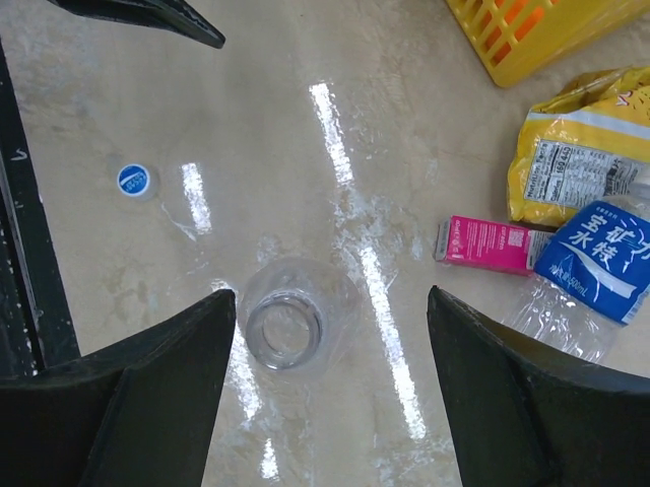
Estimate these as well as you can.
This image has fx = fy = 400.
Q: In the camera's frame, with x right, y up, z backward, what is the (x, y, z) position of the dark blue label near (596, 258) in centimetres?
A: (18.5, -0.6, -27.8)
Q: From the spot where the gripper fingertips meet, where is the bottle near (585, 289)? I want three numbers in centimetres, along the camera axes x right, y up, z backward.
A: (18.3, -1.1, -13.4)
